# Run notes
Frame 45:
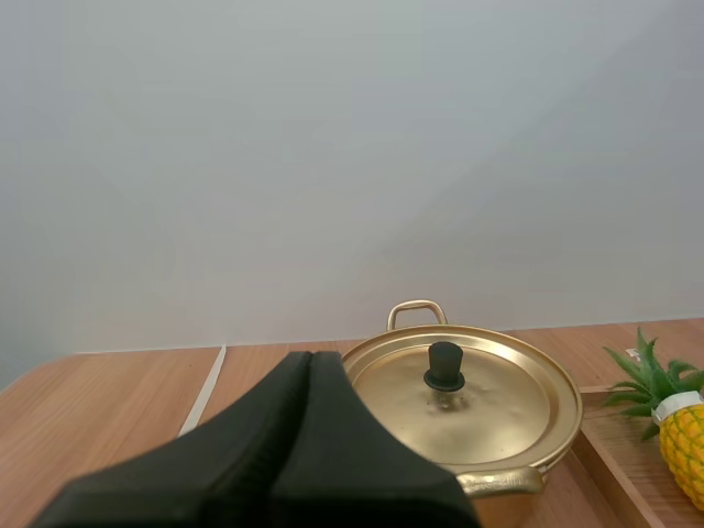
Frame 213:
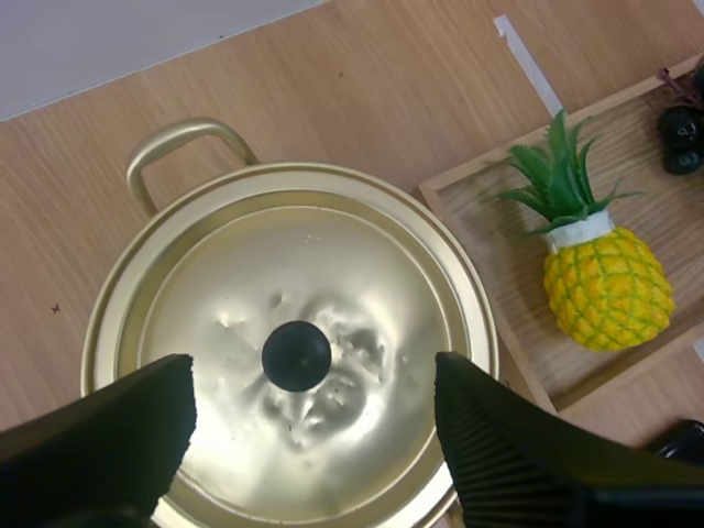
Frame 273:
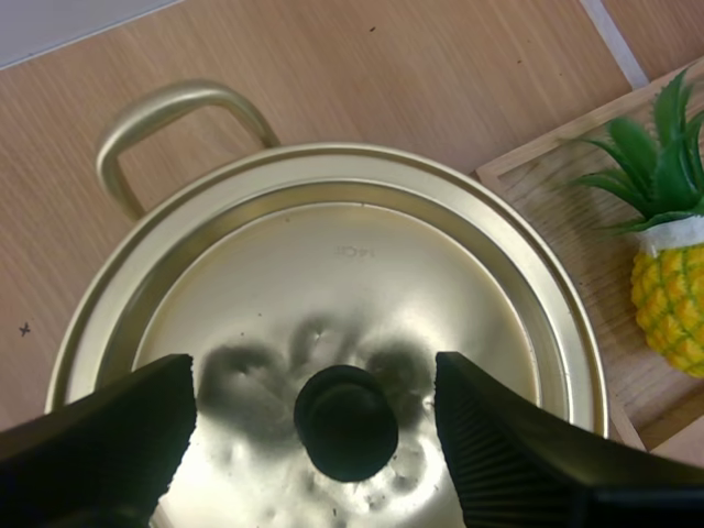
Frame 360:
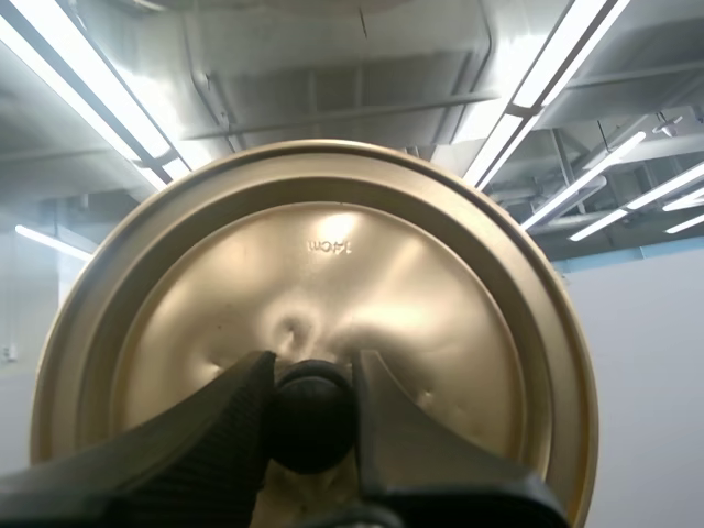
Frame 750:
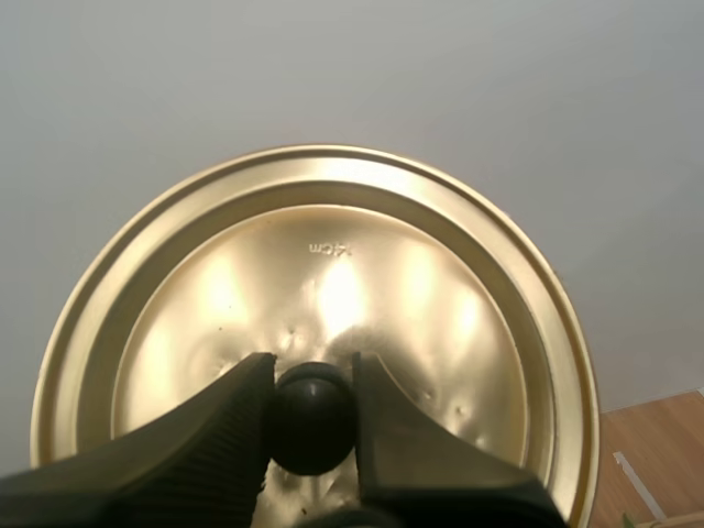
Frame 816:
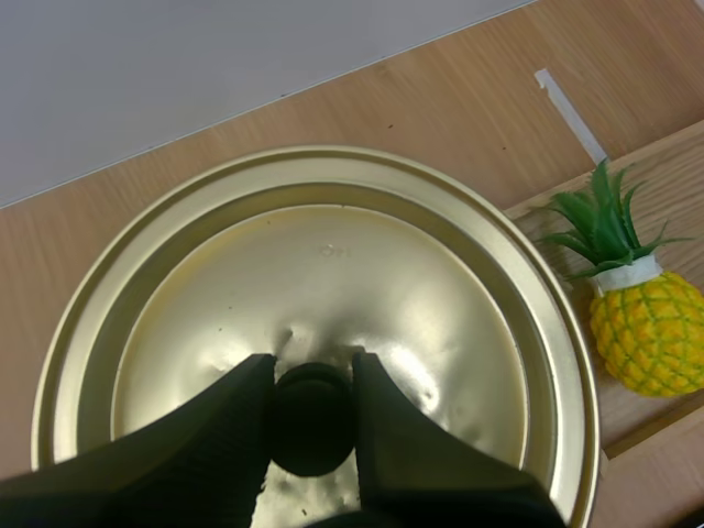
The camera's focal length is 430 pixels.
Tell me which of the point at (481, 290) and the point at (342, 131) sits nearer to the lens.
the point at (481, 290)
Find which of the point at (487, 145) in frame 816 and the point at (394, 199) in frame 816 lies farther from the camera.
the point at (487, 145) in frame 816
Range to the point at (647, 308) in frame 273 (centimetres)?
roughly 19.2cm
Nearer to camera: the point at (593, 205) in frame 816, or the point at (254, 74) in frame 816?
the point at (593, 205) in frame 816
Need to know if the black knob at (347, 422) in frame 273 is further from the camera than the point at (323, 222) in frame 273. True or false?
false
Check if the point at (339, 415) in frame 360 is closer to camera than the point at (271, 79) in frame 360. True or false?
true
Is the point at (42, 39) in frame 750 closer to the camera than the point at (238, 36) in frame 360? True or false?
true
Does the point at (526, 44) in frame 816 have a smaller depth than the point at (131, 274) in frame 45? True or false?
true
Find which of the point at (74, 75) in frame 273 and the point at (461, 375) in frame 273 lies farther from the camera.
the point at (74, 75) in frame 273
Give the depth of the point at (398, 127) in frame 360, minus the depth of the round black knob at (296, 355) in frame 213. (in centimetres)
234.6cm
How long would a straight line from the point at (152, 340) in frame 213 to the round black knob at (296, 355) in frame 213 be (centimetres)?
roughly 6.4cm
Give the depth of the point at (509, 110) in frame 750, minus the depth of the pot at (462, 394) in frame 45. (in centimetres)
7.0cm
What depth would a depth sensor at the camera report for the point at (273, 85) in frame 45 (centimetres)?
roughly 41.8cm
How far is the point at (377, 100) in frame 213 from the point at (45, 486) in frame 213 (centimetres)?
roughly 27.5cm
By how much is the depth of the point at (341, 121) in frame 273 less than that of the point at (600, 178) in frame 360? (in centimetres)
404.1cm
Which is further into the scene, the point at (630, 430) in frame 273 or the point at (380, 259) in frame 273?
the point at (630, 430) in frame 273
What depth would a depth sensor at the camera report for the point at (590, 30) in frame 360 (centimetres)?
roughly 164.5cm
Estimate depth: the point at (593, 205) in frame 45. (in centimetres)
roughly 47.1cm
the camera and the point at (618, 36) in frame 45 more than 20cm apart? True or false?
true
